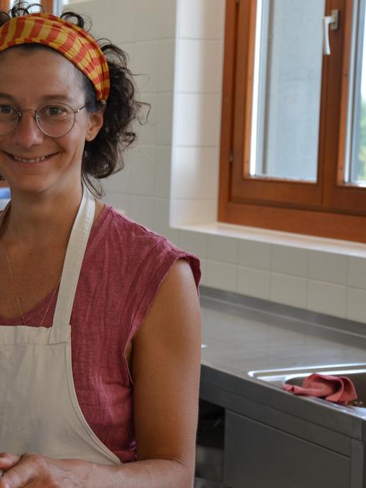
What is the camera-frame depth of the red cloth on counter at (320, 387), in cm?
189.3
